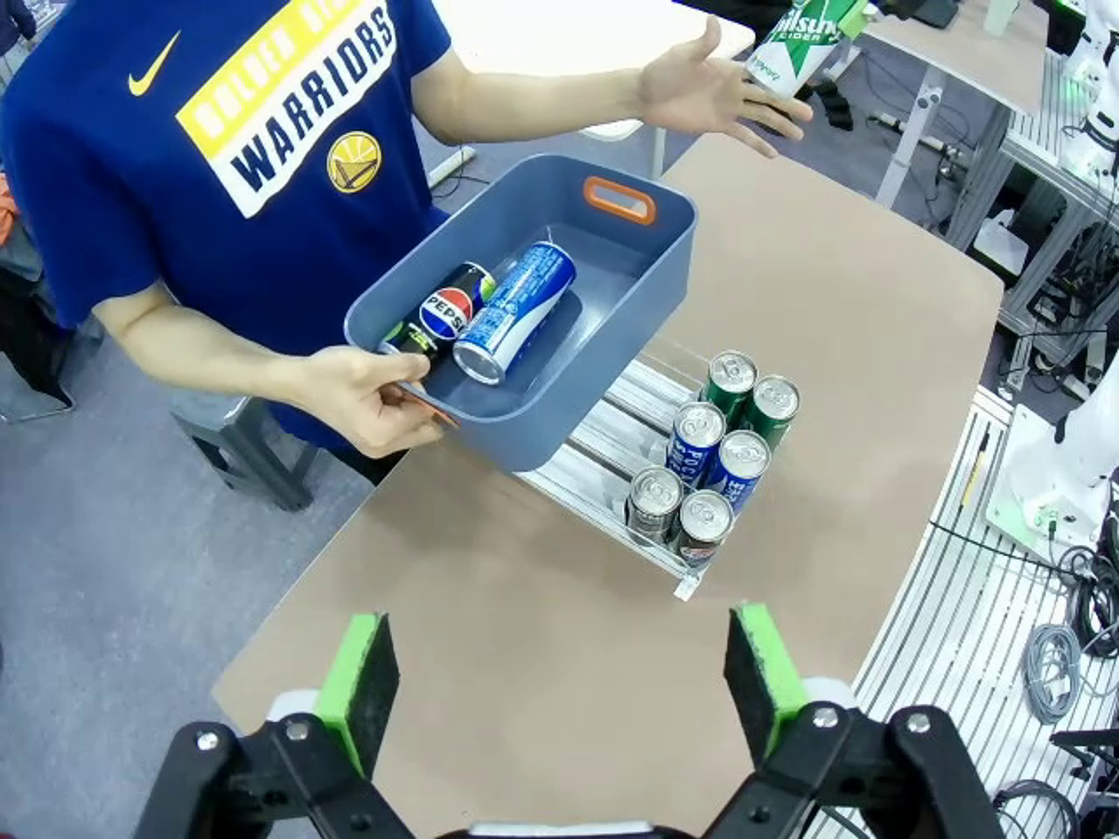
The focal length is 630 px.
Prompt: Looking at the picture, what's the actual width of the blue can at 740,467? In millimeters, please. Use a full sentence.
Response: A gripper closing on the blue can at 740,467 needs an opening of about 47 mm.

Prompt: How much distance separates the camera from the blue can at 740,467? In millimeters, please. Use a full sentence.
Response: In this image, the depth of the blue can at 740,467 is roughly 591 mm.

Prompt: Tell me the actual length of the blue can at 740,467. In millimeters, please. Use a full sentence.
Response: From one end to the other, the blue can at 740,467 is roughly 69 mm.

